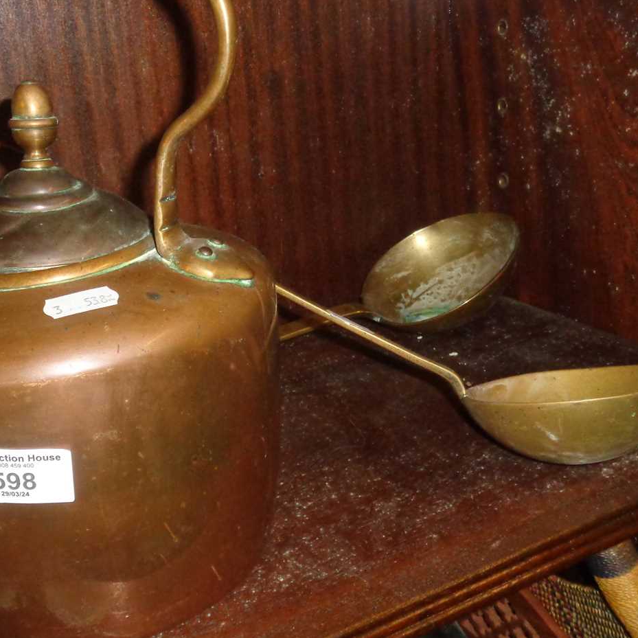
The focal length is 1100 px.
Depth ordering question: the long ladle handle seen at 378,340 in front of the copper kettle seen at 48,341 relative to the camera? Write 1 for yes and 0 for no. 0
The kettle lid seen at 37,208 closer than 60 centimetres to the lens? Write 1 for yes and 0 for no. 1
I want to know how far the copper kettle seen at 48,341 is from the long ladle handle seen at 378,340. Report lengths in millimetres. roughly 178 millimetres
